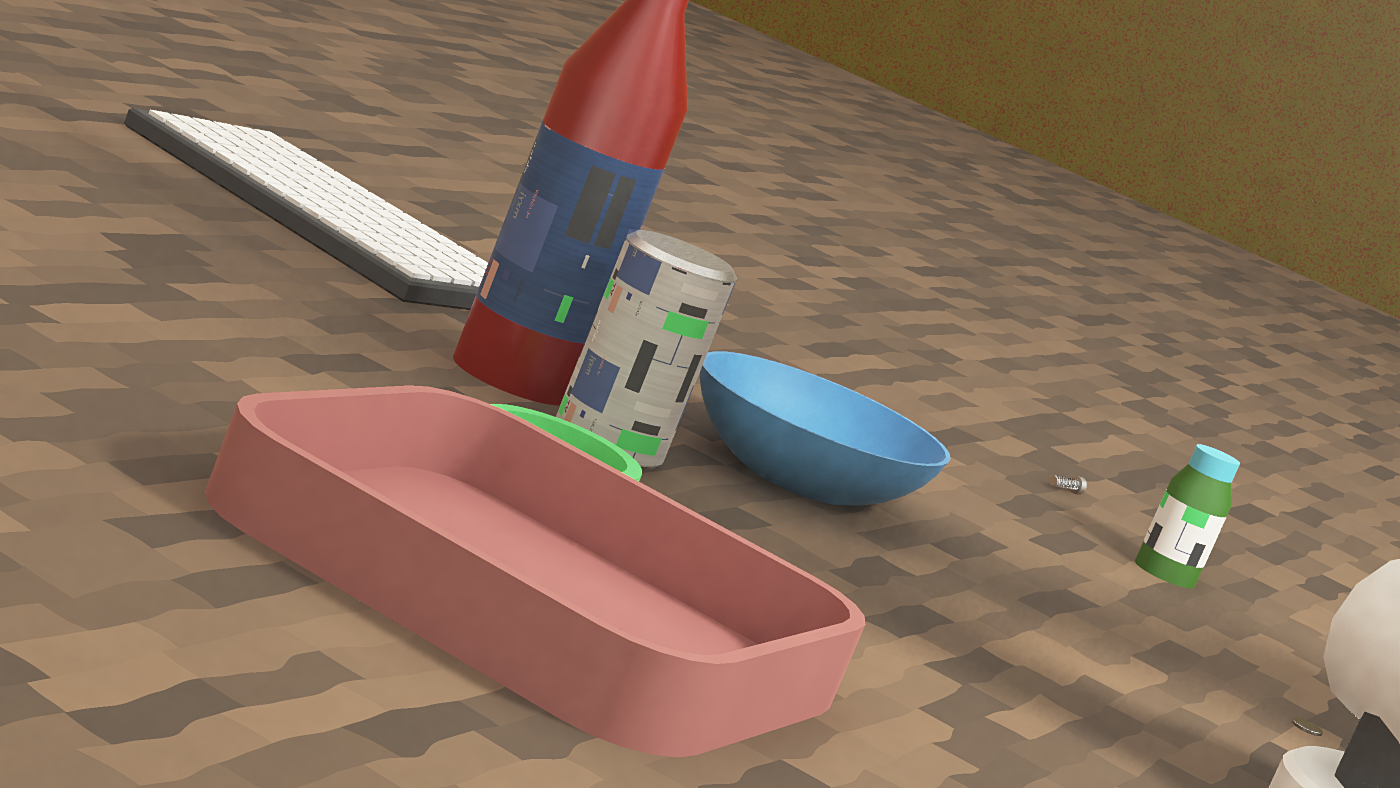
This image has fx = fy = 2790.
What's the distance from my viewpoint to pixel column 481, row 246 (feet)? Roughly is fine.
6 ft
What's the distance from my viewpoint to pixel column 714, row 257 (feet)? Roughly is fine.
5 ft
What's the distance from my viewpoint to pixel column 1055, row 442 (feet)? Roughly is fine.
7 ft
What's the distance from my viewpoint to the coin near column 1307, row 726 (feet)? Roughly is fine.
5 ft
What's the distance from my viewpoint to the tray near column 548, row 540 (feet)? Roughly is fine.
4 ft
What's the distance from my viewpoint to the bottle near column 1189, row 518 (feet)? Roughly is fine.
6 ft
